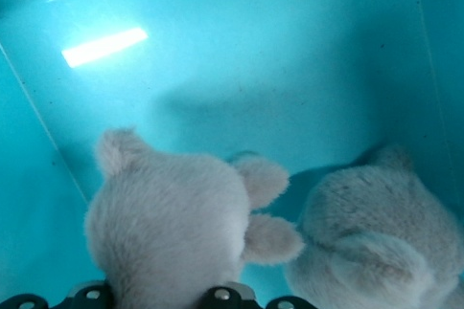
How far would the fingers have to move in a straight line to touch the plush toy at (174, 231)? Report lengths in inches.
2.3
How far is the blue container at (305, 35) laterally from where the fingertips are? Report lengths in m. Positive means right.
+0.073
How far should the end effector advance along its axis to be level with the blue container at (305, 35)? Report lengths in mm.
49
